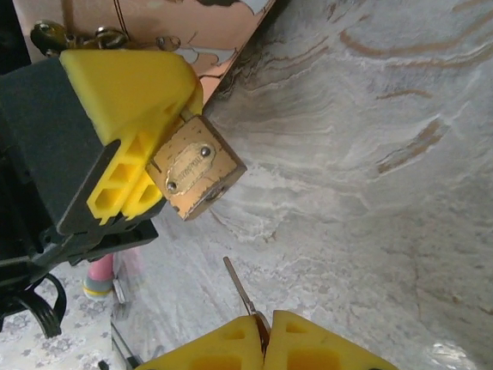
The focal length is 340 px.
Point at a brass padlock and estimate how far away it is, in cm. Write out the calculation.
Position in the image: (194, 167)
Edge pixels: (160, 188), (221, 137)
Span in pixels = √((221 - 160)² + (188 - 137)²) = 80 px
Real span ≈ 2.8 cm
Depth = focal length × real span / span in pixels = 340 × 2.8 / 80 = 11.9 cm
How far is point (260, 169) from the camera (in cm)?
16.5
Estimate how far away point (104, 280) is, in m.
0.54
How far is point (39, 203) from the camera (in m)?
0.13
